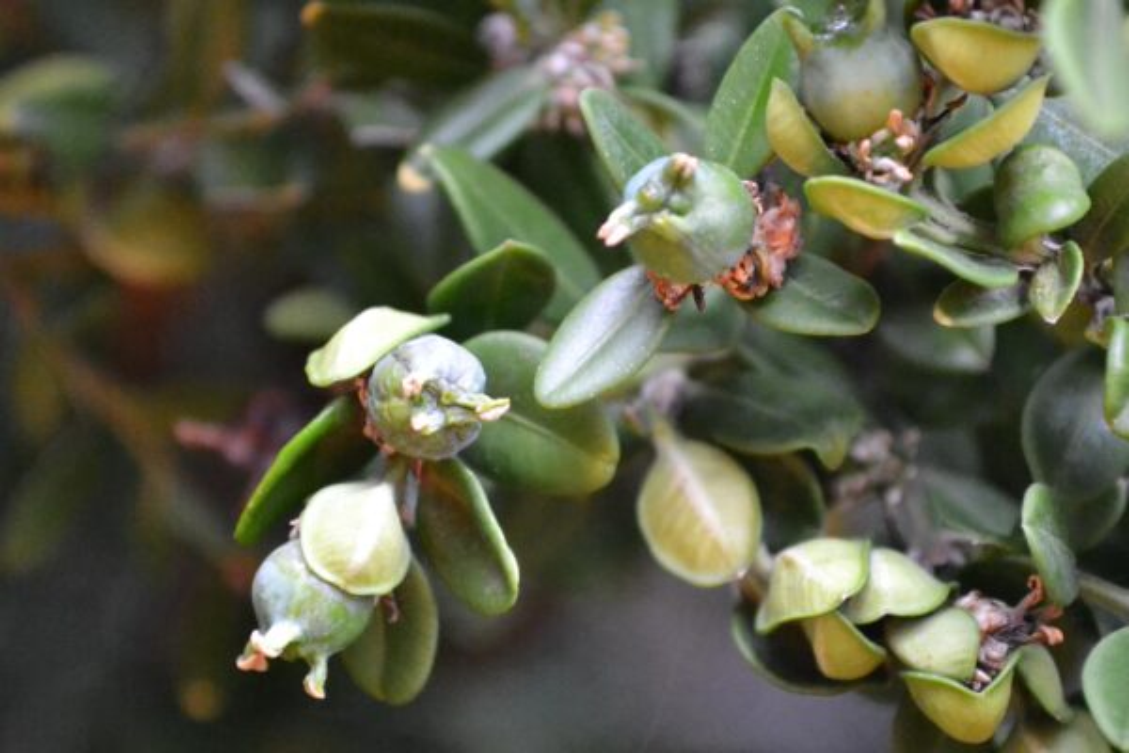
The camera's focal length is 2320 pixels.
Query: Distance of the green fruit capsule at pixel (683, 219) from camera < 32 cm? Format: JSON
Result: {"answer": true}
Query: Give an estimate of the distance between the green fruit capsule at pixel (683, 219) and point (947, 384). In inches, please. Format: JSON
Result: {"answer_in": 2}
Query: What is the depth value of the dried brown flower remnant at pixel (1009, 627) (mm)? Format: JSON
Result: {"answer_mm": 145}
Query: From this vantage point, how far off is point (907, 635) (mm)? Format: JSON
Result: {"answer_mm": 143}
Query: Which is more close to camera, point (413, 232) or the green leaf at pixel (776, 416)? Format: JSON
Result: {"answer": "green leaf at pixel (776, 416)"}
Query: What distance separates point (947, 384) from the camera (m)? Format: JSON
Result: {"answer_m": 0.17}
